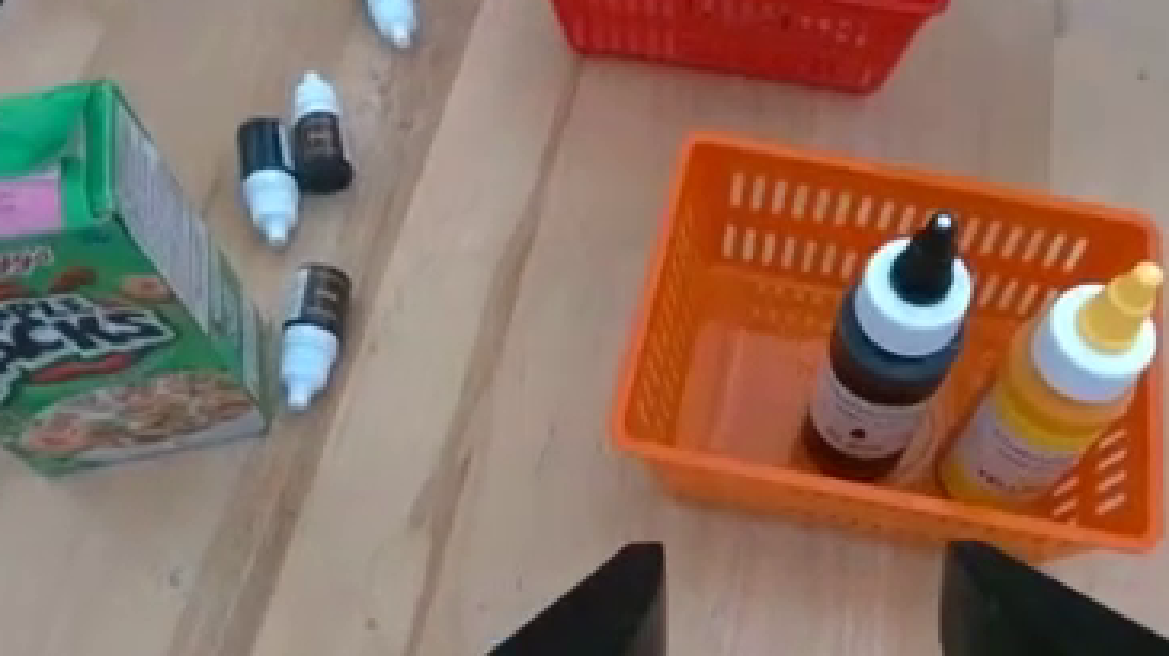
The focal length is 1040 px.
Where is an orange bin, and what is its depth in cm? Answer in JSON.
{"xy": [783, 212], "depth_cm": 34.2}
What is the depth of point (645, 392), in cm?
30.3
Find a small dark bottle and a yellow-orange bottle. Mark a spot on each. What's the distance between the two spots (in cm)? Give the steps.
Small dark bottle: pixel (898, 337), depth ≈ 25.7 cm
Yellow-orange bottle: pixel (1084, 350), depth ≈ 25.4 cm
Offset across the image ≈ 4.5 cm
Depth offset = 25.7 − 25.4 = 0.3 cm
Straight-line distance = √(offset across the image² + depth offset²) = √(4.5² + 0.3²) = 4.5 cm
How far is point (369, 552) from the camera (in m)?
0.321
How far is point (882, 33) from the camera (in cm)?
37.1
